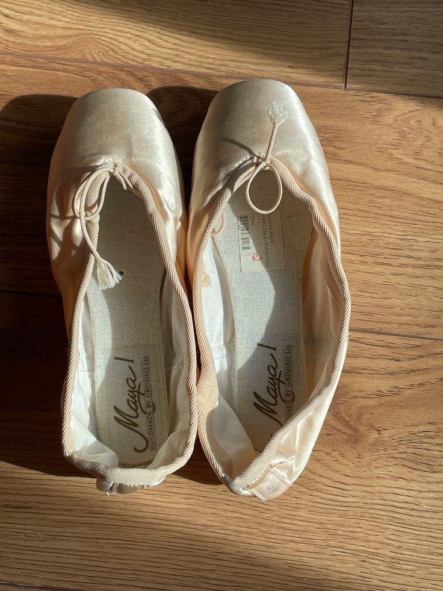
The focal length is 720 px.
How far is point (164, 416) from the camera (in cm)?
39.5
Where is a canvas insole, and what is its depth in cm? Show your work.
Pixel: (130, 333)
Edge pixels: (113, 179), (132, 463)
Apparent span = √((132 − 113)² + (463 − 179)²) = 285 px
Real span ≈ 16.0 cm
Depth = focal length × real span / apparent span = 720 × 16.0 / 285 = 40.4 cm
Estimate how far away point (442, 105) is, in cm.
42.8
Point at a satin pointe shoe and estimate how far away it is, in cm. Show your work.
Pixel: (265, 287)
Edge pixels: (262, 79), (268, 498)
Apparent span = √((268 − 262)² + (498 − 79)²) = 419 px
Real span ≈ 23.0 cm
Depth = focal length × real span / apparent span = 720 × 23.0 / 419 = 39.5 cm
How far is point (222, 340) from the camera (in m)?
0.406
